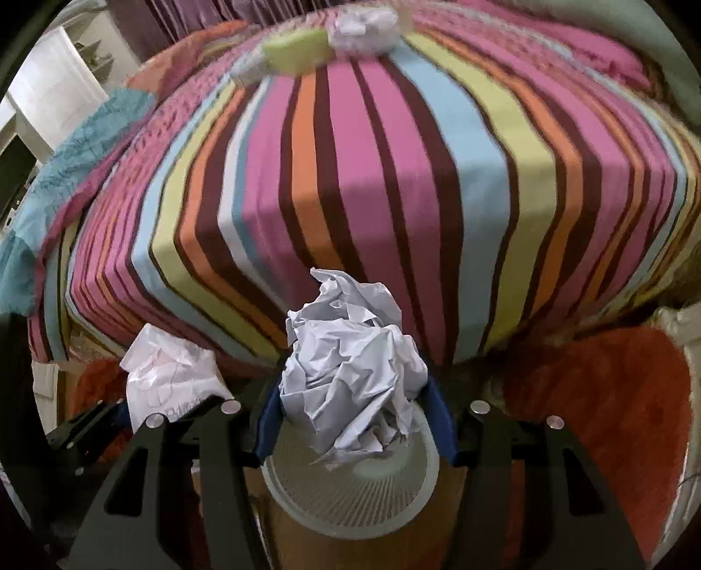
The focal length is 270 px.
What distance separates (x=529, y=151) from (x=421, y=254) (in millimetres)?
98

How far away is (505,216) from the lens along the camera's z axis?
0.140 m

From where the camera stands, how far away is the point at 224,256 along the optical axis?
17.1cm

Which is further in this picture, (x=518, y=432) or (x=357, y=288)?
(x=357, y=288)

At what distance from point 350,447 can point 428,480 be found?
0.275 metres

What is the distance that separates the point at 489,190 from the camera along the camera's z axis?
0.434 ft

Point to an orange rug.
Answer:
(591,394)

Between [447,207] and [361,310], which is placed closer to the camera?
[361,310]

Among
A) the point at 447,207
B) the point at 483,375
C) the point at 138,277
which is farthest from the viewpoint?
the point at 483,375

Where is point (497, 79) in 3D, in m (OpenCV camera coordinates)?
(0.117, -0.171, 0.149)

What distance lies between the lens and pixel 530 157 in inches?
4.76

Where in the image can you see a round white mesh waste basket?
(420,478)

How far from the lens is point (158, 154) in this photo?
0.807 ft

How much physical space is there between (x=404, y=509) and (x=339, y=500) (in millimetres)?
128

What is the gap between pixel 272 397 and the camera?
0.084 metres

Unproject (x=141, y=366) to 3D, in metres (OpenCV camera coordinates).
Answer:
(-0.141, 0.053, 0.130)

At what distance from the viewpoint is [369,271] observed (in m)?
0.178

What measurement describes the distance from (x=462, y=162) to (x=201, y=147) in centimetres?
23.0

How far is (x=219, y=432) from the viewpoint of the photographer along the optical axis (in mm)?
61
